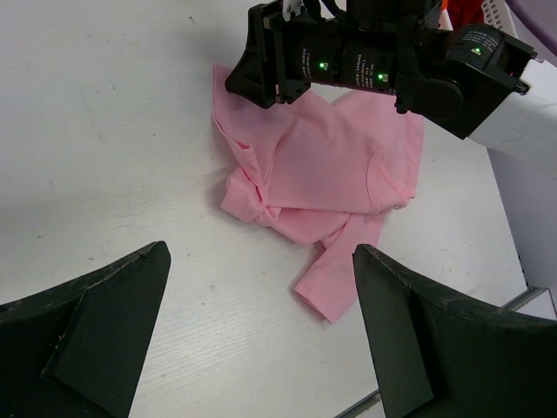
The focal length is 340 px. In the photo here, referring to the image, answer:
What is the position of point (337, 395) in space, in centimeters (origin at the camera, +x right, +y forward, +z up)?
(8.4, 43.5, -23.5)

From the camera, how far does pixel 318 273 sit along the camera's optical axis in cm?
44.1

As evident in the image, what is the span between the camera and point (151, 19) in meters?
0.399

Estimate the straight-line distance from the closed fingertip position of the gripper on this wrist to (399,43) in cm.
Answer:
21.0

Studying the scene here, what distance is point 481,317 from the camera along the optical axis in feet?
0.225

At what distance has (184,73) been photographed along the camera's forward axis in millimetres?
408

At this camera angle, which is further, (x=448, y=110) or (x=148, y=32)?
(x=148, y=32)

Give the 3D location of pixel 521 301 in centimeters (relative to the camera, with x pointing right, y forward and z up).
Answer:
(50.4, 68.1, -18.0)

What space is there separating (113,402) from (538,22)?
0.900 m

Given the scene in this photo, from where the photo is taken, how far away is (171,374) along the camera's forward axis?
34.5 centimetres

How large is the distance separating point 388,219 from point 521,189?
40.3 cm

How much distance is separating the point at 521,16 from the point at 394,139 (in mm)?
407

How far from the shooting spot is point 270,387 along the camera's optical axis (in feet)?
1.294

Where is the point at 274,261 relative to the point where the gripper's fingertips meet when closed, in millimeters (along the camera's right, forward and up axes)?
(9, 275, -44)

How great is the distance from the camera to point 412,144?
593 millimetres

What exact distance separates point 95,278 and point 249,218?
0.280 meters

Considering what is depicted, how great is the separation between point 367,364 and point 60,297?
46.4 cm

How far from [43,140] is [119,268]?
11.30 inches

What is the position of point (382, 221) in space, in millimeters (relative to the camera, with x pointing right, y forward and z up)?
(166, 511, -14)

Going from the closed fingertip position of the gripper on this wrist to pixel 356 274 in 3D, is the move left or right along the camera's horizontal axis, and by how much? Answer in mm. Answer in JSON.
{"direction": "right", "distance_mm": 41}

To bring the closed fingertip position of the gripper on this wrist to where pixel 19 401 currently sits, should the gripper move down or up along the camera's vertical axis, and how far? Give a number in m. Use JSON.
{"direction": "down", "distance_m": 0.021}

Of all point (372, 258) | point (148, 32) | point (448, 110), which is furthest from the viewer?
point (148, 32)

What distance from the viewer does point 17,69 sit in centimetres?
32.4

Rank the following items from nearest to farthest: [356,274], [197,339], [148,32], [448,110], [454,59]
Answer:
1. [356,274]
2. [454,59]
3. [448,110]
4. [197,339]
5. [148,32]

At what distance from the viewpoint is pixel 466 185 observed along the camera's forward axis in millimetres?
657

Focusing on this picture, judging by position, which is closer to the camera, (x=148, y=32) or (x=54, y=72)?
(x=54, y=72)
